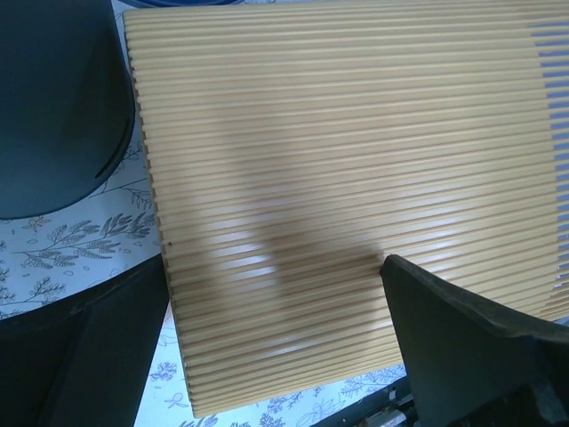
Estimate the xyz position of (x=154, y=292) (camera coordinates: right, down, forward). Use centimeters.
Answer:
(-4.9, 2.7, 12.8)

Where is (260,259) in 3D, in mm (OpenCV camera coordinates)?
(-11, 16, 137)

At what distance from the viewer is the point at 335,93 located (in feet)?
0.471

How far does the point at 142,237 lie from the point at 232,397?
0.685 feet

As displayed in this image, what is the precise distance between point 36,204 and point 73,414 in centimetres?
20.5

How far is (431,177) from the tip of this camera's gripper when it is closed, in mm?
79

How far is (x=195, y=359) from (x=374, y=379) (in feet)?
1.126

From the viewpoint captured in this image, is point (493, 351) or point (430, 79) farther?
point (430, 79)

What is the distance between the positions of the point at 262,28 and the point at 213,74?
30mm

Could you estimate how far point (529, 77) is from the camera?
0.173 meters

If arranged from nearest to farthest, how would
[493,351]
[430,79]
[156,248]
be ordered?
1. [493,351]
2. [430,79]
3. [156,248]

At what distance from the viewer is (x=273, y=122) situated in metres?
0.137

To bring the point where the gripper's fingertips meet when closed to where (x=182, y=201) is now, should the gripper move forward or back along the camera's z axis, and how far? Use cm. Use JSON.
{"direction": "back", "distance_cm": 2.1}

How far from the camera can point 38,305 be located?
27.7cm

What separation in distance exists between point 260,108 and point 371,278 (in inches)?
3.33

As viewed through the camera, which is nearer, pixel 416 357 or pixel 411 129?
pixel 416 357

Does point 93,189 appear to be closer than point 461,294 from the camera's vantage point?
No

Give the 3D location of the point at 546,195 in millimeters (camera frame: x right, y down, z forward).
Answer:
(133, -12, 175)

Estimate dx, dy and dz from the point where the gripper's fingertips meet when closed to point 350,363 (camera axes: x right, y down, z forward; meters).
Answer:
(0.032, 0.045, 0.001)

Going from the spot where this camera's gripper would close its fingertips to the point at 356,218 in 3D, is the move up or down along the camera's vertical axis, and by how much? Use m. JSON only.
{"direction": "up", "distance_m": 0.019}

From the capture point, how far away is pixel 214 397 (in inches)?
5.31

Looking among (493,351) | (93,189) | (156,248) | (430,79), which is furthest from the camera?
(156,248)

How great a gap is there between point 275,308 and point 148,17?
0.124m

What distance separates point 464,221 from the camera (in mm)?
162

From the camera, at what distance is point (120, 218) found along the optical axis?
0.301 metres

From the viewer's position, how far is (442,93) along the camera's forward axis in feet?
0.519

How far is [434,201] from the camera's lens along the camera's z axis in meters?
0.157
